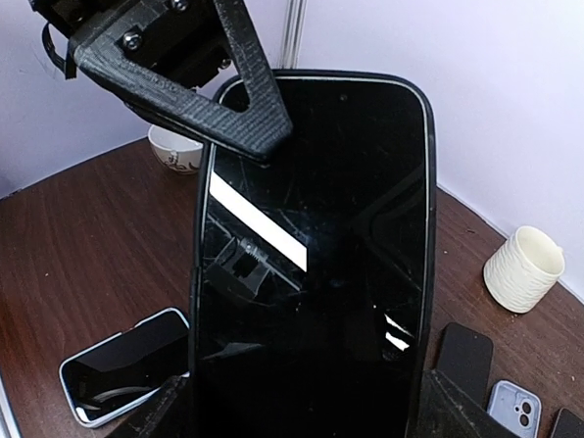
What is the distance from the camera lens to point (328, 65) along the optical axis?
26.54 inches

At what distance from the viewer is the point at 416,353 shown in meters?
0.090

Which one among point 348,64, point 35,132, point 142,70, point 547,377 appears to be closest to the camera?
point 142,70

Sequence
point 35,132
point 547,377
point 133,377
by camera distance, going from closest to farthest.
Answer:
point 133,377, point 547,377, point 35,132

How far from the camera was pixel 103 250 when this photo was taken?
1.234ft

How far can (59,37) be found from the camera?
0.395 m

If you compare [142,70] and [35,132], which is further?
[35,132]

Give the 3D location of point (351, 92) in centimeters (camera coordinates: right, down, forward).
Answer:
(1.9, -4.1, 10.3)

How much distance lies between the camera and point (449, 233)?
0.481 metres

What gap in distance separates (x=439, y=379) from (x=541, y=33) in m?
0.521

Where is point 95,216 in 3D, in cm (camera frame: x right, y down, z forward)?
(-27.7, -0.4, 41.3)

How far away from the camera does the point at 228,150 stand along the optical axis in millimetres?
103

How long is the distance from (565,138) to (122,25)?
21.99 inches

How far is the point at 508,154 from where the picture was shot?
1.526ft

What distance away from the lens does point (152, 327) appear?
31.0cm

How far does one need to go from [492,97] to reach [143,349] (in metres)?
0.594

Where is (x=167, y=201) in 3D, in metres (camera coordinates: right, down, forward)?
(-0.178, -0.025, 0.452)

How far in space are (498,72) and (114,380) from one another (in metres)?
0.650

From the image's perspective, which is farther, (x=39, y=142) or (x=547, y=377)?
(x=39, y=142)

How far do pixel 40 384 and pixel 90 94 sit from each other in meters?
0.461

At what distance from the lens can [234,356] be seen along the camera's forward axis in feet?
0.314

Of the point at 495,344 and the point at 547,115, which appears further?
the point at 547,115

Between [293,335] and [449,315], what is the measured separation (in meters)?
0.354
